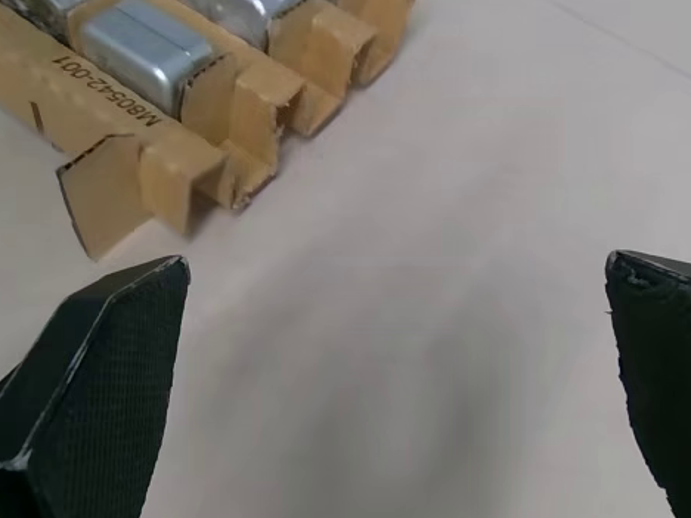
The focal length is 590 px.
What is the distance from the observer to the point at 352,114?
259 millimetres

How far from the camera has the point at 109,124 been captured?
186 millimetres

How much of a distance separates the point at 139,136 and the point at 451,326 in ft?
0.41

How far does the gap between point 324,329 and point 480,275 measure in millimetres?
66

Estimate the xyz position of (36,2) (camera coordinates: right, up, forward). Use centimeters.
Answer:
(-10.9, 9.0, 19.8)

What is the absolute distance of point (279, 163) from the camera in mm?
238

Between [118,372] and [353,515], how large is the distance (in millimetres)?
120

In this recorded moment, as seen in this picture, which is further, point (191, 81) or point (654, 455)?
point (191, 81)

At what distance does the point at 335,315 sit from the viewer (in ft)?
0.68

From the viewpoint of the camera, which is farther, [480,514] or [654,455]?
[480,514]

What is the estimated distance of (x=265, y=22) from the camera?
209mm

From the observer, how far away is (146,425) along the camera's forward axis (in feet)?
0.27

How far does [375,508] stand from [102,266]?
0.393ft

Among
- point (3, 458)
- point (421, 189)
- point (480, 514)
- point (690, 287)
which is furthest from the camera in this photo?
point (421, 189)

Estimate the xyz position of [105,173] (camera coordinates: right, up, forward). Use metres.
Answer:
(-0.074, 0.026, 0.177)

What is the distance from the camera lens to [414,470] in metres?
0.18

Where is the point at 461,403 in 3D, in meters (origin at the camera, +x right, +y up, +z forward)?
(0.039, -0.048, 0.198)

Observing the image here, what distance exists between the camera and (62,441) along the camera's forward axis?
0.200ft

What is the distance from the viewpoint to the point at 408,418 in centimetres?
19.2

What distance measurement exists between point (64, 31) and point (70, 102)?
0.095ft

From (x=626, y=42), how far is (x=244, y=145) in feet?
0.81

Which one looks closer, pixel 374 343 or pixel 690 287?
pixel 690 287

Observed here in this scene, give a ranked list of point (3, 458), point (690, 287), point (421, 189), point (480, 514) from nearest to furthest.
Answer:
point (3, 458) → point (690, 287) → point (480, 514) → point (421, 189)
